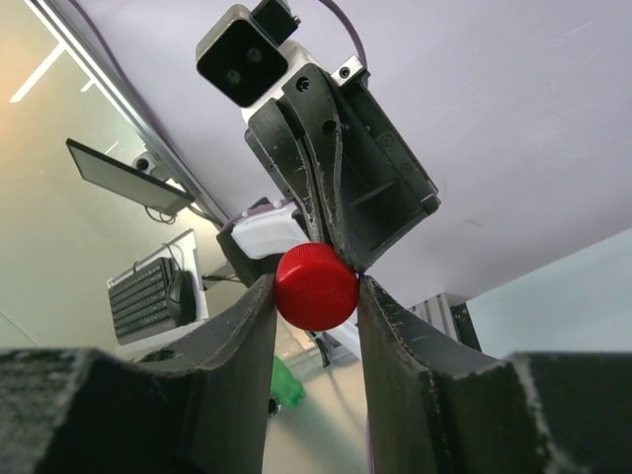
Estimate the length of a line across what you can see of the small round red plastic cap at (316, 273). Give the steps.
True span ≈ 3.2 cm
Opposite edges: (316, 243), (316, 330)
Span in the image = 330 - 243 = 87 px
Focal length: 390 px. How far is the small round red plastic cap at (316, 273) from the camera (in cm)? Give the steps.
Depth = focal length · true span / span in the image = 390 · 3.2 / 87 = 14.3 cm
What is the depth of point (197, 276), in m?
0.748
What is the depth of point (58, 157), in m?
0.914
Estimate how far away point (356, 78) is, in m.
0.216
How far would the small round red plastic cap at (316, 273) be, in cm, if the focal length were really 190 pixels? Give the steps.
Depth = focal length · true span / span in the image = 190 · 3.2 / 87 = 7.0 cm
